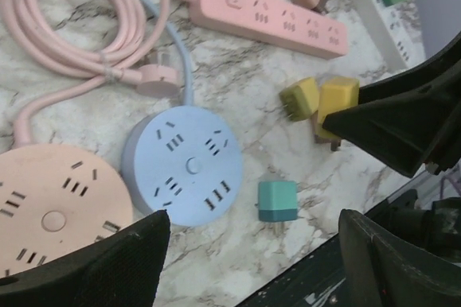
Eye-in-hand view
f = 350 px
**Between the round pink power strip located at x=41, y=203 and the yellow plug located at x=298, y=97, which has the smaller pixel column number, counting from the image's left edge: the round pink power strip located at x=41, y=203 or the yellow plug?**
The round pink power strip.

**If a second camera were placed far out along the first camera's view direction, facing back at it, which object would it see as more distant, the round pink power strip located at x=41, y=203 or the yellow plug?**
The round pink power strip.

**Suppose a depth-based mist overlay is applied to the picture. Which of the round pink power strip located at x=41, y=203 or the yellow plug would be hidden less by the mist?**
The round pink power strip.

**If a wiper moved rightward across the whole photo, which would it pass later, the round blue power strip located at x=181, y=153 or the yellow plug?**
The yellow plug.

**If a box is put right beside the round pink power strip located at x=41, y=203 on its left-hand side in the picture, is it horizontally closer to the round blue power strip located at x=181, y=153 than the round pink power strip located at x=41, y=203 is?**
No.

